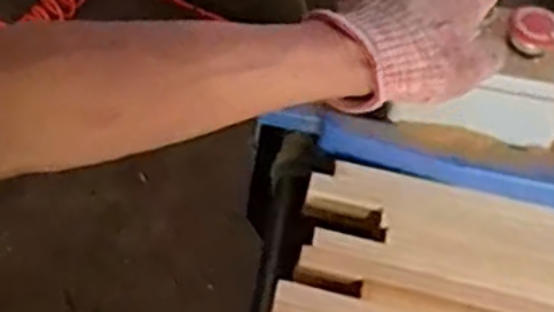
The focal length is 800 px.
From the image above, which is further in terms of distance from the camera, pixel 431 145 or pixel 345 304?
pixel 431 145

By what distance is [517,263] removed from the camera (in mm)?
625

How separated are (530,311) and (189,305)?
1.049m

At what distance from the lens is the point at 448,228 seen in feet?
2.087

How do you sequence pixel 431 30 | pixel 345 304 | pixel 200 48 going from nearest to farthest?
pixel 200 48 → pixel 431 30 → pixel 345 304

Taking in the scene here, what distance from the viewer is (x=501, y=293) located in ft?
2.009

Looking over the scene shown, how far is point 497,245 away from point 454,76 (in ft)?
0.571

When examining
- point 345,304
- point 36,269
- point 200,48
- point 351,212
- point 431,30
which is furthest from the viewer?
point 36,269

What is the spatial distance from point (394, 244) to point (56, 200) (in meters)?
1.254

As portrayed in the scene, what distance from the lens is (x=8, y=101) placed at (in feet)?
1.242

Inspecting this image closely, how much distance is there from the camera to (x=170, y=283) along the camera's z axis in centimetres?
161.5

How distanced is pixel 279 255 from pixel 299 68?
0.244 m

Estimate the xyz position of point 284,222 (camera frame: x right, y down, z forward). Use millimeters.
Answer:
(5, 55, 679)

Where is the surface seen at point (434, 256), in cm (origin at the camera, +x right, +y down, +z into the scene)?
(11.5, 7.3, 62.3)

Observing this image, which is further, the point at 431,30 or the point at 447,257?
the point at 447,257

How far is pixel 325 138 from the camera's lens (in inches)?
26.06

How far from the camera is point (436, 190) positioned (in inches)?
25.69

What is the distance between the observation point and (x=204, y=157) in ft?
5.711

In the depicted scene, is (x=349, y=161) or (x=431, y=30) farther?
(x=349, y=161)

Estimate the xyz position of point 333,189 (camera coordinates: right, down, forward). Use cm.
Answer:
(4.3, 2.5, 64.7)

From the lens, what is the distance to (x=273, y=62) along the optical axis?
1.498 feet

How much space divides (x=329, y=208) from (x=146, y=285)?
1036mm

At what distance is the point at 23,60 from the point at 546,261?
423 millimetres
